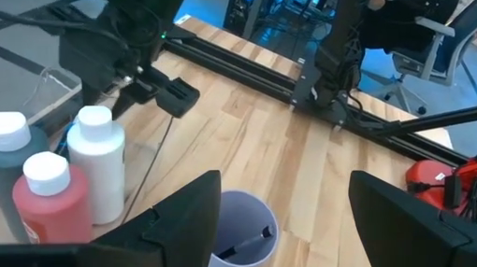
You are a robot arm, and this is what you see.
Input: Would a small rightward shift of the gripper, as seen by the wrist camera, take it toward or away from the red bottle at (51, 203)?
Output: away from
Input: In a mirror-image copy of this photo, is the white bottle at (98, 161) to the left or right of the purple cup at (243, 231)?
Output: right
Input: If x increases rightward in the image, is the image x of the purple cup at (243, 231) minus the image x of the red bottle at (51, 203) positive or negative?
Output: positive
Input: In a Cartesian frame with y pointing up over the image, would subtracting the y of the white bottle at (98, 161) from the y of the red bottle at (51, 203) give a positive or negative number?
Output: negative
